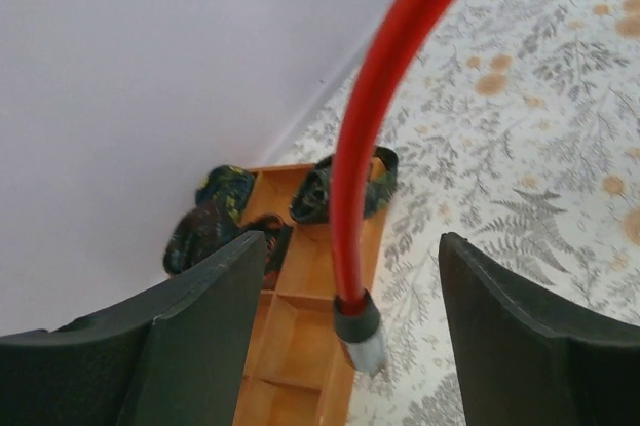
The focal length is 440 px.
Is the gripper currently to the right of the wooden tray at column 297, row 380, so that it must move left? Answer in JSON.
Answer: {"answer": true}
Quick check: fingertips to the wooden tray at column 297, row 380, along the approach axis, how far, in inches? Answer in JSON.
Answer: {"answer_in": 2}
